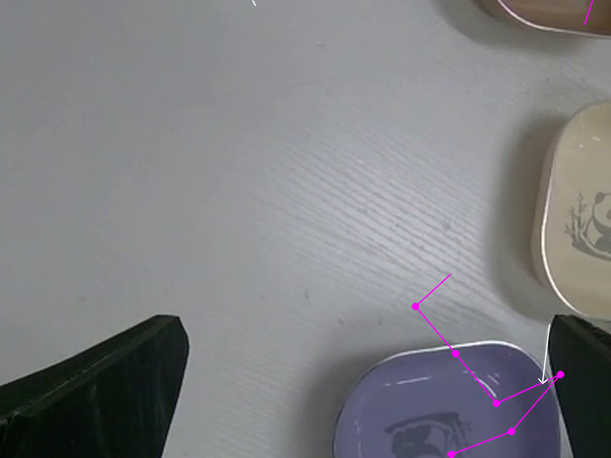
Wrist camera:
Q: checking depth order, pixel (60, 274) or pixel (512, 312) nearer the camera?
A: pixel (60, 274)
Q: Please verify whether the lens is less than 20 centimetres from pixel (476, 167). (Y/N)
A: N
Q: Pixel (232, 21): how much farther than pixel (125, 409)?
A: 23.5 centimetres
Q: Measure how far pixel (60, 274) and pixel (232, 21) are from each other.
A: 16.4 centimetres
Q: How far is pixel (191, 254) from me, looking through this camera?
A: 33.9 centimetres
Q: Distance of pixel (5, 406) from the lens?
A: 9.5 centimetres
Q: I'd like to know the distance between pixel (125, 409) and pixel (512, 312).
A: 31.5 centimetres
